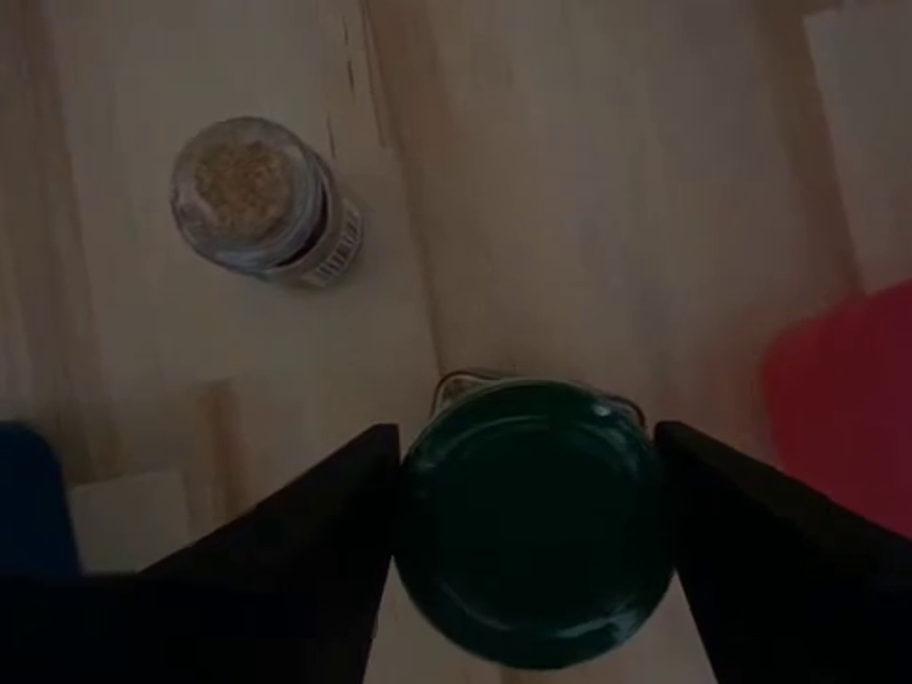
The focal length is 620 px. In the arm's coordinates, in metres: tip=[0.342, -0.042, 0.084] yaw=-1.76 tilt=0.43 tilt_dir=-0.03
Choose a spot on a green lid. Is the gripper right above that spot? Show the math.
Green lid: pixel (525, 542)
Going straight down, the gripper lands at: (530, 454)
Gap right in the picture ≈ -0.001 m
Gap up in the picture ≈ -0.010 m
Picture right, in the arm's axes = (cos(yaw), sin(yaw)) = (cos(-1.76), sin(-1.76)) = (-0.188, -0.982)
Picture up, in the arm's axes = (-sin(yaw), cos(yaw)) = (0.982, -0.188)
Move = gap right × picture right + gap up × picture up = -0.001 × (-0.188, -0.982) + (-0.010) × (0.982, -0.188) = (-0.010, 0.003) m
New position = tip + move = (0.342, -0.042) + (-0.010, 0.003) = (0.332, -0.039) m
Distance to move = √((-0.010)² + 0.003²) = 0.010 m
Lined up (within 0.02 m)? 0.010 < 0.02, so yes
